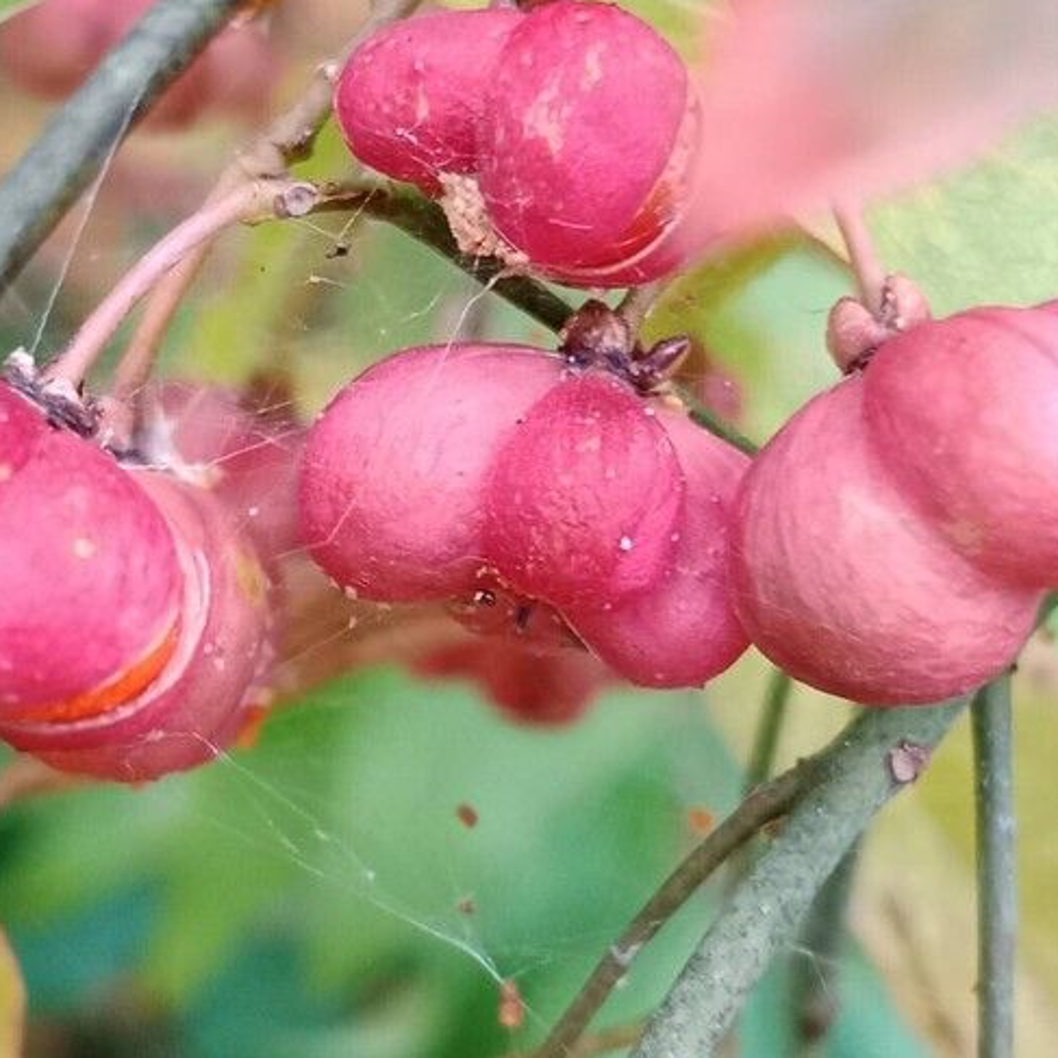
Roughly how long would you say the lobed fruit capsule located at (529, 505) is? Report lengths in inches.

0.5 inches

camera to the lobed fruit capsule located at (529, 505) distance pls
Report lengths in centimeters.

8.1 centimeters

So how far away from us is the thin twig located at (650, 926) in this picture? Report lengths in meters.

0.100 meters

